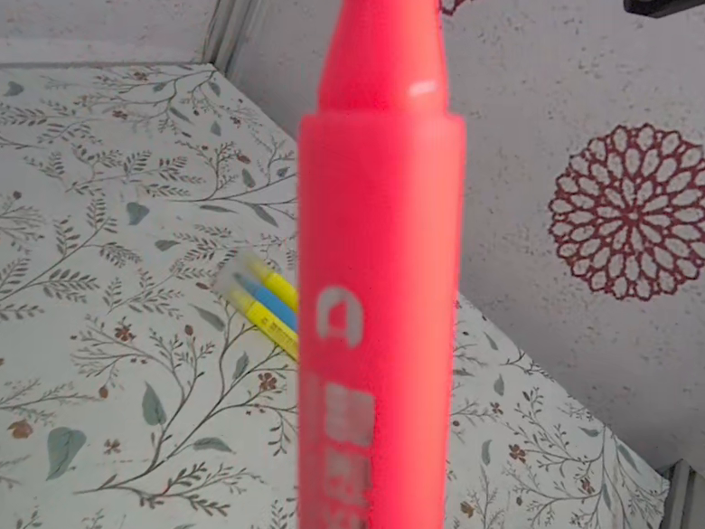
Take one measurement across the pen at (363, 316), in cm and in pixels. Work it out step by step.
Real size ≈ 1.5 cm
Edge pixels: (298, 315), (456, 318)
Size in the image = √((456 - 298)² + (318 - 315)²) = 158 px
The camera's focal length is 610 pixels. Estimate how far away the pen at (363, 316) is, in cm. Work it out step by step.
Distance = focal length × real size / size in the image = 610 × 1.5 / 158 = 5.8 cm
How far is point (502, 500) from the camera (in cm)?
49.4
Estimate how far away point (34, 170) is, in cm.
49.1
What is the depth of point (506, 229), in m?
0.700
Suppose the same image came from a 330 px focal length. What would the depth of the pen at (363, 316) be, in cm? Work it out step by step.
Distance = focal length × real size / size in the image = 330 × 1.5 / 158 = 3.1 cm
